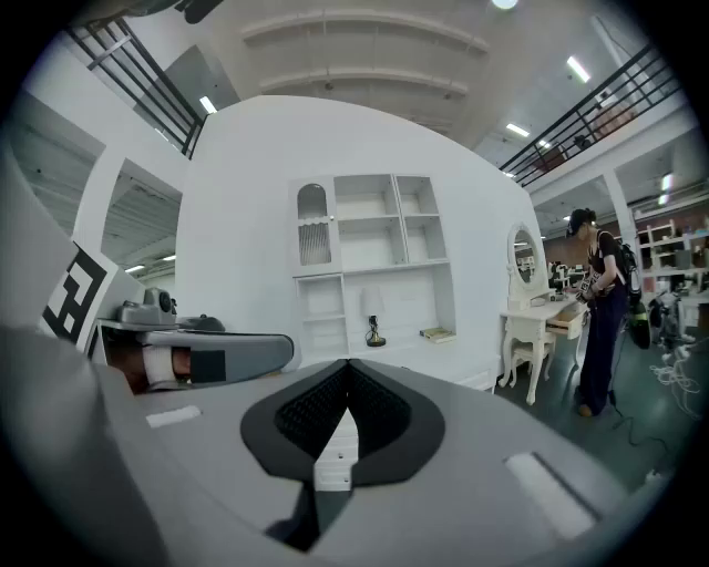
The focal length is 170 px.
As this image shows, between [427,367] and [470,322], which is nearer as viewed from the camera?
[427,367]

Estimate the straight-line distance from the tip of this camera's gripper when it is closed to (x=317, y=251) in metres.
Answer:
0.89

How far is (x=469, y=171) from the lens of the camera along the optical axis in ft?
4.25

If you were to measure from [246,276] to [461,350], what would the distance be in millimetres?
1539

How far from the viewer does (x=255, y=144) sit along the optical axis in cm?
125.3

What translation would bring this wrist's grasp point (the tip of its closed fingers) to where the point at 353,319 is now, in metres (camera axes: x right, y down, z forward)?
(0.027, 0.243, 1.085)

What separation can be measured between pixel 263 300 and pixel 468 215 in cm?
186.4

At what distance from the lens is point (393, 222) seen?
3.517 ft

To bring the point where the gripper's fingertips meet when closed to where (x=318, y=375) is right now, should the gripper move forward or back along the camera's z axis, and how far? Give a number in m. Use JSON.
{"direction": "back", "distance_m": 0.022}

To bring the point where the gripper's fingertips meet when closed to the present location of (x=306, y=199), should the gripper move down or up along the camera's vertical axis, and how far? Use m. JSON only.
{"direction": "up", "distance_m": 0.544}

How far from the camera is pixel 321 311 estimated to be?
1.19 m

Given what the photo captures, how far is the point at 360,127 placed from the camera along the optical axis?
4.194ft

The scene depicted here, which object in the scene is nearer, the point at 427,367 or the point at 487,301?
the point at 427,367

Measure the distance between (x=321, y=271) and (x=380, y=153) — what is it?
119.7 cm

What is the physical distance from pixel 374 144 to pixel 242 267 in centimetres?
156.5

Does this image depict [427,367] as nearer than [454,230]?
Yes

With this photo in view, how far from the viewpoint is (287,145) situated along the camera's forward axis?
125.3cm

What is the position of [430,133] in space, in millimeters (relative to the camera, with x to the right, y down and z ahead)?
(822, -1510, 1310)

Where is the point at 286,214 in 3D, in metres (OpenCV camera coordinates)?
(-0.509, -0.507, 1.217)

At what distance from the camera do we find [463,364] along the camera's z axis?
0.64 m

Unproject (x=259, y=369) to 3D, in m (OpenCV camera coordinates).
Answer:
(-0.066, 0.065, 0.103)

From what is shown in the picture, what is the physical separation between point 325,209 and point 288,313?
0.78 metres

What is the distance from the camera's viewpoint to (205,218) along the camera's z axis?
1.20m

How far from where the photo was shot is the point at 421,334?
3.751ft

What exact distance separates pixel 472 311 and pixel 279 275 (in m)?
1.59
